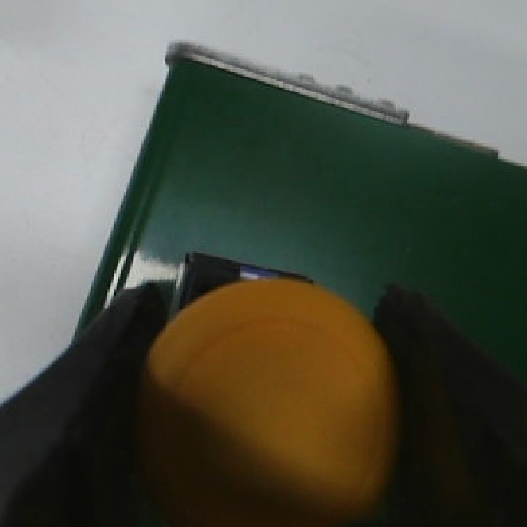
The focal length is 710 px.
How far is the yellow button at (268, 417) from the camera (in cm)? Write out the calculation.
True span ~ 3.9 cm
Opposite edges: (138, 391), (396, 444)
Span in pixels = sqrt((396 - 138)**2 + (444 - 391)**2) = 263 px
Distance = focal length * true span / span in pixels = 710 * 3.9 / 263 = 10.5 cm
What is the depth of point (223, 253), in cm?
21.5
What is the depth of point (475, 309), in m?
0.222
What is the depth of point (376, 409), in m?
0.106
